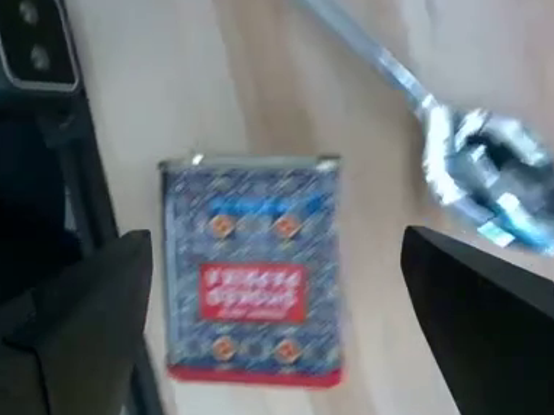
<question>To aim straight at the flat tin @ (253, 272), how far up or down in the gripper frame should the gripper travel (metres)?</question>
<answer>Down: 0.033 m</answer>
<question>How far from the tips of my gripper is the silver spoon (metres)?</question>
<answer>0.105 m</answer>
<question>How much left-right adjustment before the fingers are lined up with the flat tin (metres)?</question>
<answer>Left: 0.007 m</answer>
